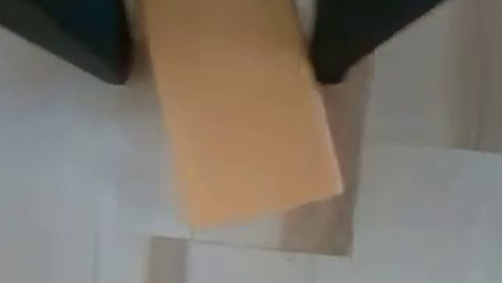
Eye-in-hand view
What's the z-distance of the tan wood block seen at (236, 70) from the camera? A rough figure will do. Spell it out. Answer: Nine centimetres
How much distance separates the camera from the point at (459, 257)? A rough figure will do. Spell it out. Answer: Ten centimetres
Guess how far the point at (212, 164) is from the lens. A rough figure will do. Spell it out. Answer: Nine centimetres
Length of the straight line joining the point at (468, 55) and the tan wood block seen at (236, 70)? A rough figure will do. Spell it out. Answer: Five centimetres
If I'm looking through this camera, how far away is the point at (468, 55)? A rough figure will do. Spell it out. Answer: Ten centimetres
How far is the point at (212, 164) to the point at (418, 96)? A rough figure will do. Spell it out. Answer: Four centimetres
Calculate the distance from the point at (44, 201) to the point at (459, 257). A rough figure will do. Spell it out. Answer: Eight centimetres
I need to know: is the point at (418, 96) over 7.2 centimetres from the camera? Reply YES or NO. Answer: YES
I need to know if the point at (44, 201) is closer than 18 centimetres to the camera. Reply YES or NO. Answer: YES
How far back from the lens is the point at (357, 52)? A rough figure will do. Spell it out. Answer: Nine centimetres
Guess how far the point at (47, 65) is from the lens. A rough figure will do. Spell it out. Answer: Ten centimetres
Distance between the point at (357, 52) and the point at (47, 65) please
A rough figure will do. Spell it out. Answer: Six centimetres
